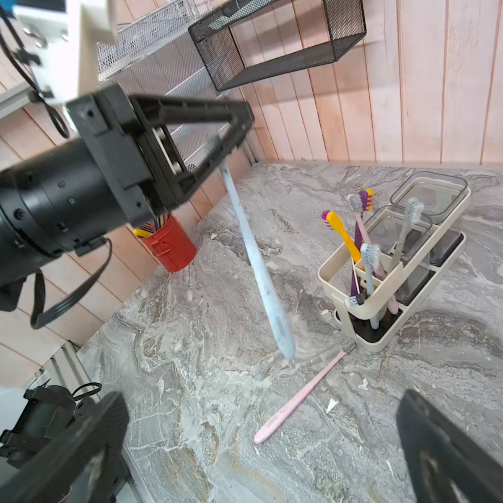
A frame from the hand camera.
1. how far do my fingers have to go to hit the toothbrush at x=270, y=426, each way
0.7 cm to the right, 28.5 cm down, 17.8 cm forward.
